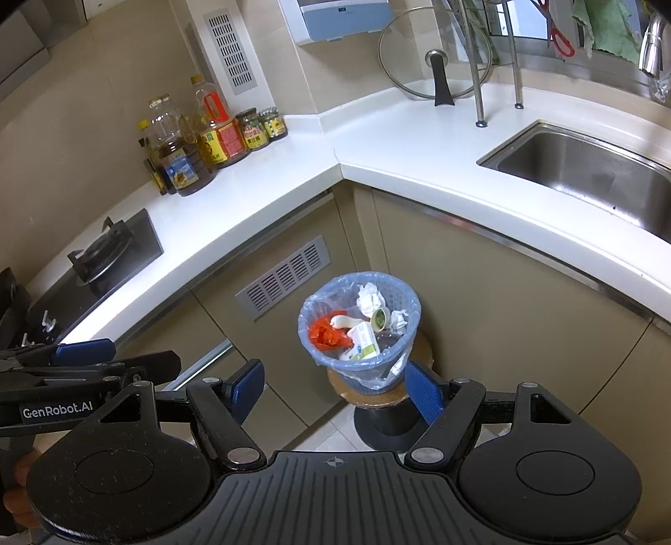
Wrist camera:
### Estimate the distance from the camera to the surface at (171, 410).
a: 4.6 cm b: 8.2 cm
b

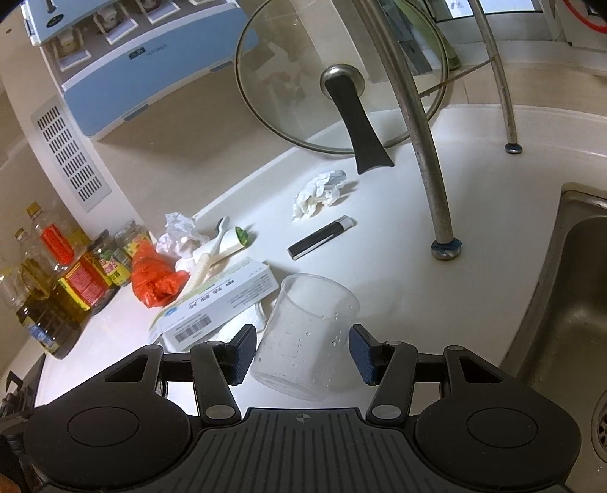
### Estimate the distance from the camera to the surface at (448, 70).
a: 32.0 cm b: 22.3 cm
a

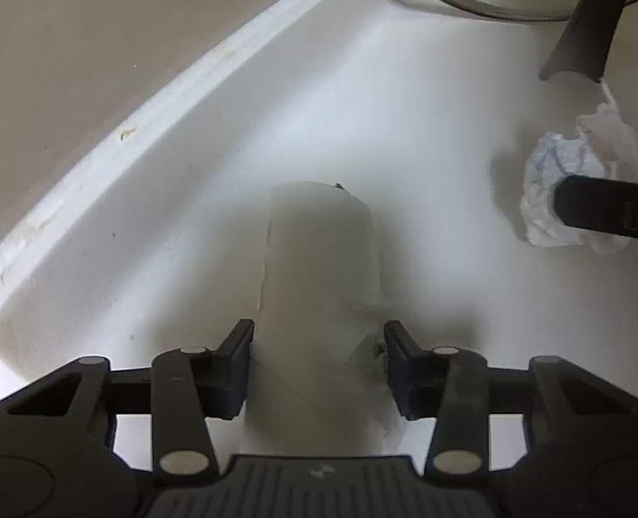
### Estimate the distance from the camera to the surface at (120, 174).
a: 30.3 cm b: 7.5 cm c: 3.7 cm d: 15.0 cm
d

